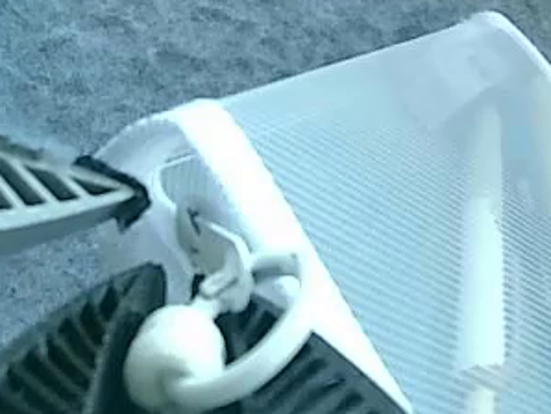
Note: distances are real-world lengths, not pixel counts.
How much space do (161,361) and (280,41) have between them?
0.717 ft

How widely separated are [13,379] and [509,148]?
0.224 metres

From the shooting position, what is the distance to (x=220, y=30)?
0.306 meters

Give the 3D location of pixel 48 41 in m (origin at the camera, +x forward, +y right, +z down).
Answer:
(0.297, -0.083, -0.060)

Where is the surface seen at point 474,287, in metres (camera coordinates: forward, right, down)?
(0.263, 0.061, 0.024)

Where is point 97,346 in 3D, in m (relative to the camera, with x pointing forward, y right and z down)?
(0.109, -0.023, 0.018)

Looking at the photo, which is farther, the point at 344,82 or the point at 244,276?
the point at 344,82

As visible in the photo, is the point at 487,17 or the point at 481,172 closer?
the point at 481,172

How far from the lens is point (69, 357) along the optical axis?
0.104m

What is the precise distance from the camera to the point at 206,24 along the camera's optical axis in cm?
30.6

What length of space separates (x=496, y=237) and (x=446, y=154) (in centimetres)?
3.3

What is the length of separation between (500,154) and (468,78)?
3.3cm

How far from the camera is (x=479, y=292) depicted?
0.859ft

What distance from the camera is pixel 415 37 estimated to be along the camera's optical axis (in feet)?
1.030

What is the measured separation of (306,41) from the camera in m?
0.308

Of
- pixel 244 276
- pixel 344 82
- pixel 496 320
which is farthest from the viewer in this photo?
pixel 344 82

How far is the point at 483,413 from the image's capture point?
0.809 feet

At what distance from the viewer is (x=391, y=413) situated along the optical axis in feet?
0.315

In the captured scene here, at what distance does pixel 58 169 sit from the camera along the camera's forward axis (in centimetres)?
11.8

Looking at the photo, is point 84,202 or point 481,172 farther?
point 481,172

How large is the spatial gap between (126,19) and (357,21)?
0.288 ft

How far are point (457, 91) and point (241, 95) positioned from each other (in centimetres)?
7.8

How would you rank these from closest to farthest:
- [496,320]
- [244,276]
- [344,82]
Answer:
[244,276]
[496,320]
[344,82]
